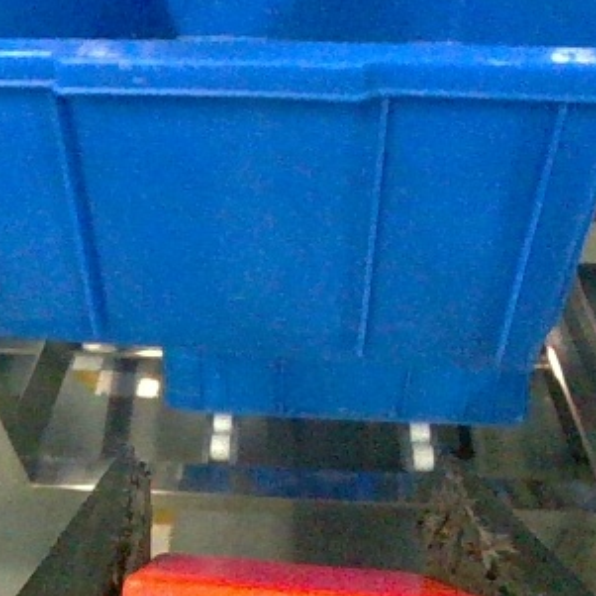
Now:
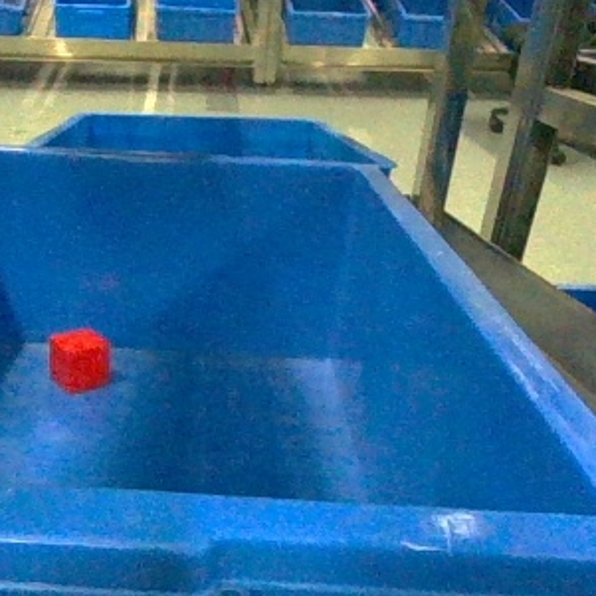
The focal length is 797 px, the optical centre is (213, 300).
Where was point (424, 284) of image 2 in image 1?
out of view
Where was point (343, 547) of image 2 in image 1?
[452, 61]
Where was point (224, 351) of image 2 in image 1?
[354, 36]
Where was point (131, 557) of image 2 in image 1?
[319, 68]
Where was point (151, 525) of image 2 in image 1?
[330, 52]
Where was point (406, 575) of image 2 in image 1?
[492, 79]
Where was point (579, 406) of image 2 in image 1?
out of view
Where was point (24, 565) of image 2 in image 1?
[254, 76]
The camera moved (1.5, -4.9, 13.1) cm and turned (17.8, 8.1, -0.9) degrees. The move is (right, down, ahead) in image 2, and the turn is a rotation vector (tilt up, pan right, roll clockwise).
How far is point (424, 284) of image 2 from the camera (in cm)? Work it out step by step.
In image 1: out of view, so can't triangulate
Depth by eye: about 40.1 cm
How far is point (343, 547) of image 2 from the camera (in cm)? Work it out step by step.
In image 1: (452, 61)
Lens distortion: small
With the camera's turn undone = (452, 61) rotated by (-17.8, -8.1, 0.9) degrees = (327, 322)
Shift in y = 322 - 547 = -225 px
Pixels from centre = 322 - 300 = 22 px
Depth = (focal length * move down - pixels from centre * move ahead) / shift = (797 * (-4.9) - 22 * 13.1) / (-225) = (-3905.3 - 288.2) / (-225) = -4193.5 / (-225) = 18.6 cm
